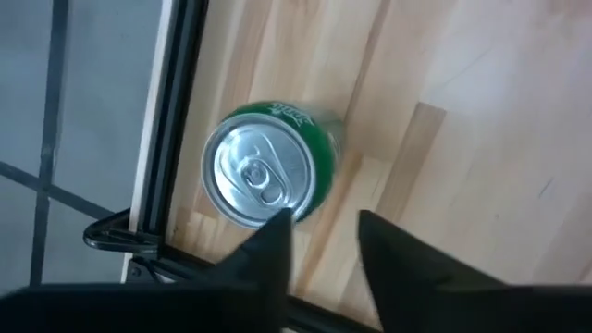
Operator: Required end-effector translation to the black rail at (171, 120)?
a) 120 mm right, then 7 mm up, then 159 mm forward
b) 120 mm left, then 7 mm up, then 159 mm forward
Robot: b) 120 mm left, then 7 mm up, then 159 mm forward
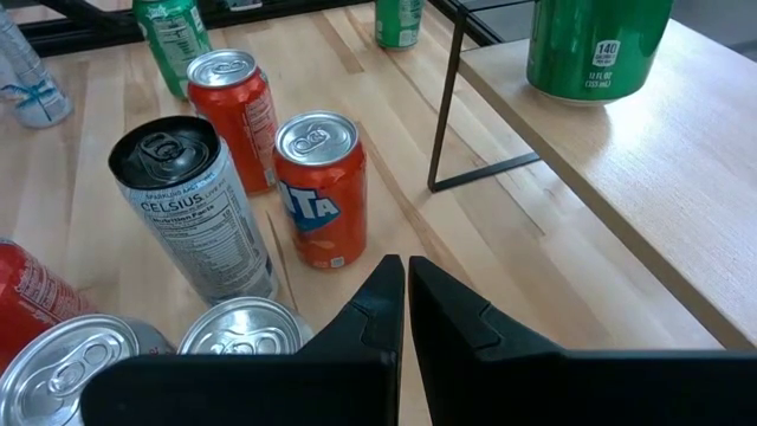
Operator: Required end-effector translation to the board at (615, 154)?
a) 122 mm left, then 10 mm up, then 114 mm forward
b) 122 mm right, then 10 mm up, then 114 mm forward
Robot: b) 122 mm right, then 10 mm up, then 114 mm forward
